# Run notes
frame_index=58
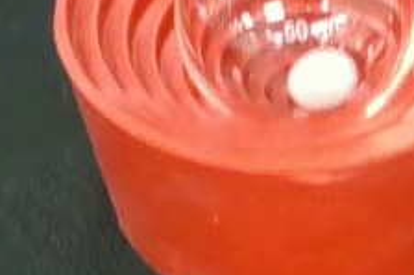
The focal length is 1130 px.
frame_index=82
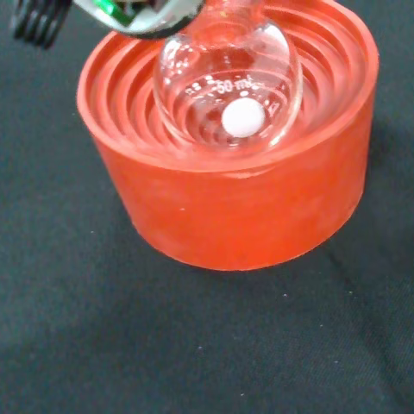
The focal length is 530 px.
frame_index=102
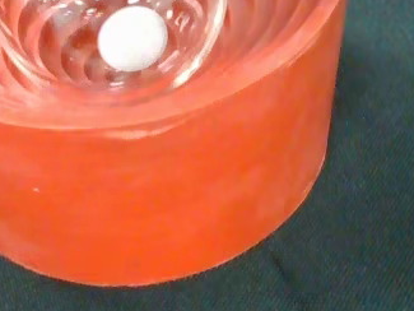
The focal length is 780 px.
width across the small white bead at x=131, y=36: 13 mm
